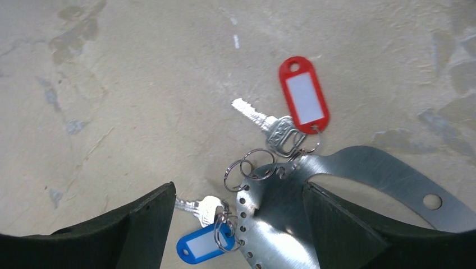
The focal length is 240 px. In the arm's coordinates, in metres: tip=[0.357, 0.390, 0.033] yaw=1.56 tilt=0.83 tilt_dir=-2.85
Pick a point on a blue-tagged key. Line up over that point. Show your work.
Blue-tagged key: at (197, 247)
Spot straight below the gripper: (247, 175)
Gap right in the picture: about -0.037 m
Gap up in the picture: about -0.054 m
Picture right, in the arm's axes = (cos(yaw), sin(yaw)) = (cos(1.56), sin(1.56)) = (0.011, 1.000)
Picture up, in the arm's axes = (-sin(yaw), cos(yaw)) = (-1.000, 0.011)
Move = gap right * picture right + gap up * picture up = -0.037 * (0.011, 1.000) + (-0.054) * (-1.000, 0.011) = (0.054, -0.038) m
Goal = tip + move = (0.357, 0.390) + (0.054, -0.038) = (0.411, 0.352) m
Distance to move = sqrt(0.054^2 + (-0.038)^2) = 0.066 m
Lined up already (within 0.02 m)? 0.066 >= 0.02, so no
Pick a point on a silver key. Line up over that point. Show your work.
Silver key: at (202, 208)
Spot straight below the gripper: (247, 175)
Gap right in the picture: about -0.035 m
Gap up in the picture: about -0.026 m
Picture right, in the arm's axes = (cos(yaw), sin(yaw)) = (cos(1.56), sin(1.56)) = (0.011, 1.000)
Picture up, in the arm's axes = (-sin(yaw), cos(yaw)) = (-1.000, 0.011)
Move = gap right * picture right + gap up * picture up = -0.035 * (0.011, 1.000) + (-0.026) * (-1.000, 0.011) = (0.026, -0.035) m
Goal = tip + move = (0.357, 0.390) + (0.026, -0.035) = (0.383, 0.355) m
Distance to move = sqrt(0.026^2 + (-0.035)^2) = 0.044 m
Lined up already (within 0.02 m)? 0.044 >= 0.02, so no
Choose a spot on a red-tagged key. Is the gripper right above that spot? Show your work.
Red-tagged key: at (298, 77)
Spot straight below the gripper: (247, 175)
Gap right in the picture: about 0.034 m
Gap up in the picture: about 0.063 m
Picture right, in the arm's axes = (cos(yaw), sin(yaw)) = (cos(1.56), sin(1.56)) = (0.011, 1.000)
Picture up, in the arm's axes = (-sin(yaw), cos(yaw)) = (-1.000, 0.011)
Move = gap right * picture right + gap up * picture up = 0.034 * (0.011, 1.000) + 0.063 * (-1.000, 0.011) = (-0.063, 0.035) m
Goal = tip + move = (0.357, 0.390) + (-0.063, 0.035) = (0.294, 0.425) m
Distance to move = sqrt((-0.063)^2 + 0.035^2) = 0.072 m
Lined up (within 0.02 m)? 0.072 >= 0.02, so no
